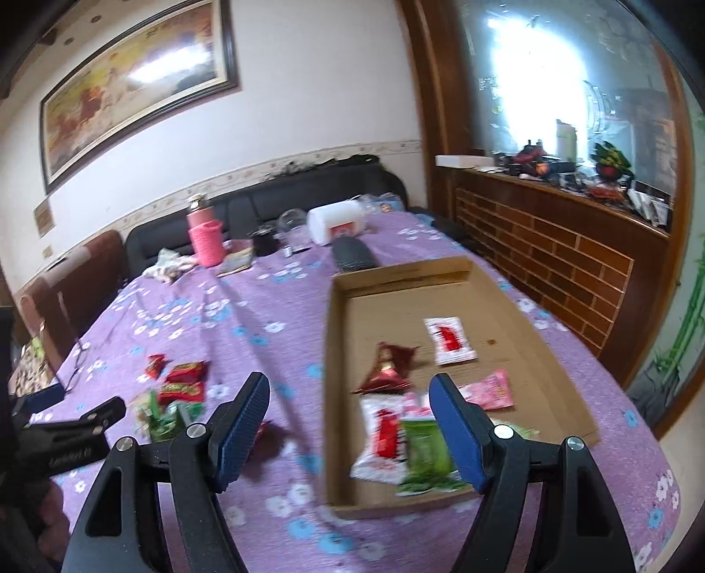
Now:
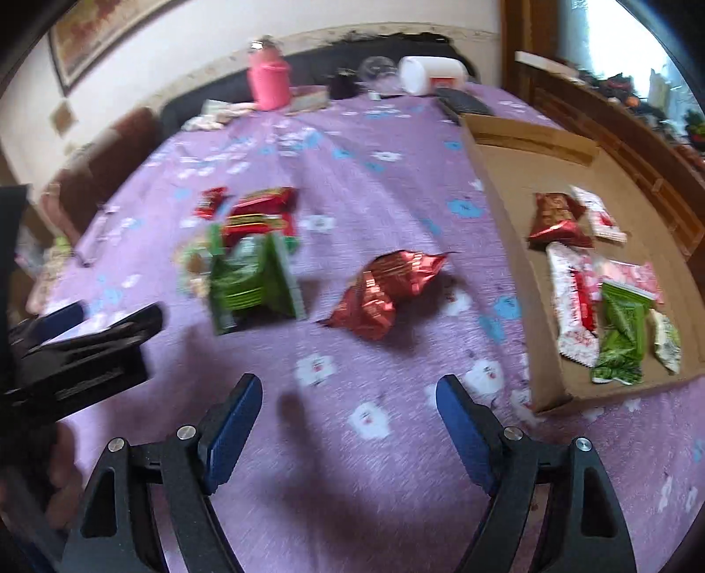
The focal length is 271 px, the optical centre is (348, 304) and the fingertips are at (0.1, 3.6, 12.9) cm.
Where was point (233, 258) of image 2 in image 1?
[165, 416]
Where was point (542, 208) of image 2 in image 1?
[379, 358]
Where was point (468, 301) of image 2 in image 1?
[293, 447]
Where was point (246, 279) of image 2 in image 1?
[169, 431]
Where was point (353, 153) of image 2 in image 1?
[248, 329]
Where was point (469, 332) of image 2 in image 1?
[292, 466]
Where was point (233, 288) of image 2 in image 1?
[163, 436]
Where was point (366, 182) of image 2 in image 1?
[250, 358]
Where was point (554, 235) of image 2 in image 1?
[374, 385]
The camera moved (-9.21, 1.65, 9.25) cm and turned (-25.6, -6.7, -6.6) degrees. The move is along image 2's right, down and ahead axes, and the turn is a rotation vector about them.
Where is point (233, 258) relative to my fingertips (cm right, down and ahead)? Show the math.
Match in image 1: (165, 416)
Lens distortion: too large to triangulate
Depth ≈ 14.4 cm
Right of the camera ≈ -6.6 cm
Down from the camera ≈ -2.6 cm
Offset = (right, down, depth) − fingertips = (-6.6, -2.6, 14.4) − (0.1, 3.6, 12.9) = (-6.7, -6.2, 1.5) cm
Between the fingers? no
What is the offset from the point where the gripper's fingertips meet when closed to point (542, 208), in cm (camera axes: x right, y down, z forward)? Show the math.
Match in image 1: (379, 358)
Lens distortion: too large to triangulate
Depth ≈ 15.7 cm
Right of the camera ≈ 14.7 cm
Down from the camera ≈ -7.3 cm
Offset = (right, down, depth) − fingertips = (14.7, -7.3, 15.7) − (0.1, 3.6, 12.9) = (14.6, -10.9, 2.8) cm
Between the fingers? no
